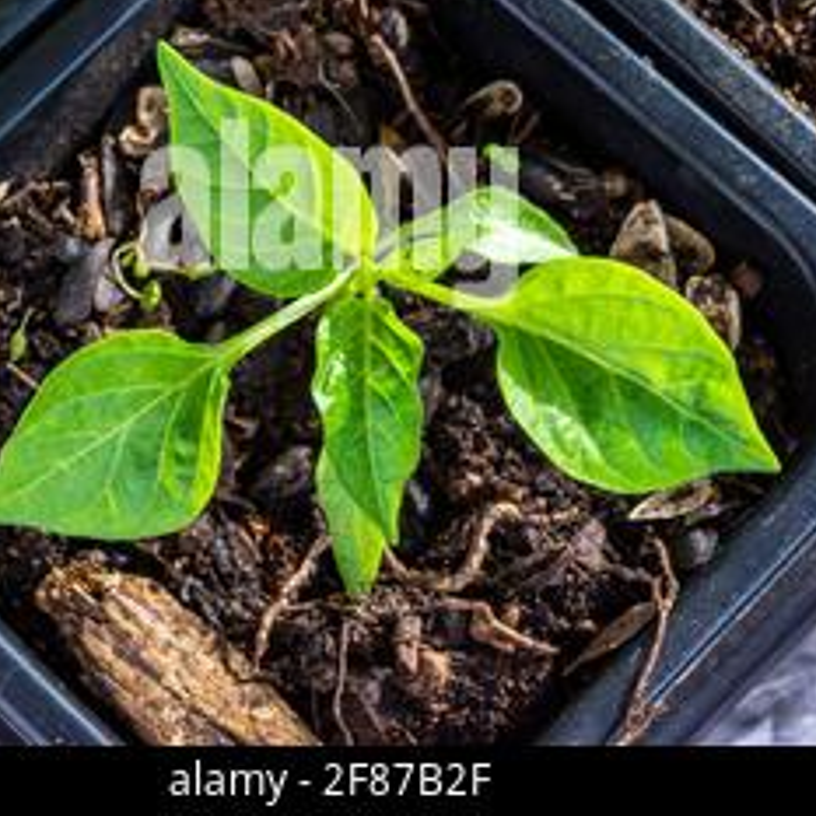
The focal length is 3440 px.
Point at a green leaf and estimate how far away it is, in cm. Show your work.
Pixel: (621, 379)
Edges: (474, 302), (775, 471)
Size in the image = √((775 − 474)² + (471 − 302)²) = 345 px
Physical size ≈ 3.2 cm
Distance from the camera = focal length × physical size ÷ size in the image = 3440 × 3.2 ÷ 345 = 31.9 cm
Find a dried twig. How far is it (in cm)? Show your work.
Pixel: (649, 663)
Edges: (632, 744), (667, 548)
Size in the image = √((667 − 632)² + (744 − 548)²) = 199 px
Physical size ≈ 1.9 cm
Distance from the camera = focal length × physical size ÷ size in the image = 3440 × 1.9 ÷ 199 = 32.8 cm
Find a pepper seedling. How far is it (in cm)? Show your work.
Pixel: (341, 271)
Edges: (47, 376), (726, 348)
Size in the image = √((726 − 47)² + (376 − 348)²) = 680 px
Physical size ≈ 6.2 cm
Distance from the camera = focal length × physical size ÷ size in the image = 3440 × 6.2 ÷ 680 = 31.4 cm
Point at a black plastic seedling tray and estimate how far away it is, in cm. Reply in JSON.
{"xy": [485, 19], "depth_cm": 34.9}
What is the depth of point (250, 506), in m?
0.34
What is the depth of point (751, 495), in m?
0.34
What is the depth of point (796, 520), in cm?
32.9
